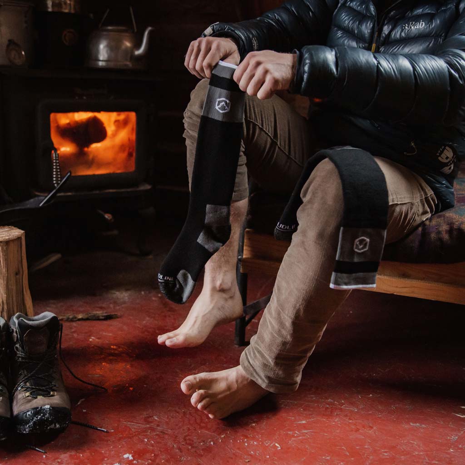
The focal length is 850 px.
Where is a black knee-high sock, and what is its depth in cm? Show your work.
Pixel: (208, 186)
Edges: (180, 303), (234, 66)
Span in the image = √((234 − 180)² + (303 − 66)²) = 243 px
Physical span ≈ 53.2 cm
Depth = focal length × physical span / span in the image = 850 × 53.2 / 243 = 186.1 cm
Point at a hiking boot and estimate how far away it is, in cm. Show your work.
Pixel: (37, 375)
Edges: (33, 317), (42, 432)
Span in the image = √((42 − 33)² + (432 − 317)²) = 115 px
Physical span ≈ 25.1 cm
Depth = focal length × physical span / span in the image = 850 × 25.1 / 115 = 185.5 cm
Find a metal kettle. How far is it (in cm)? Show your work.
Pixel: (116, 46)
Edges: (87, 49), (148, 44)
Span in the image = √((148 − 87)² + (49 − 44)²) = 61 px
Physical span ≈ 19.1 cm
Depth = focal length × physical span / span in the image = 850 × 19.1 / 61 = 266.1 cm
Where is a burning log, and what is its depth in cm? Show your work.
Pixel: (84, 131)
Edges: (58, 133), (106, 130)
Span in the image = √((106 − 58)² + (133 − 130)²) = 48 px
Physical span ≈ 15.3 cm
Depth = focal length × physical span / span in the image = 850 × 15.3 / 48 = 270.9 cm
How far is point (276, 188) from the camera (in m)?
2.037
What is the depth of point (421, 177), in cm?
186.1
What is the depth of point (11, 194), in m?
2.587
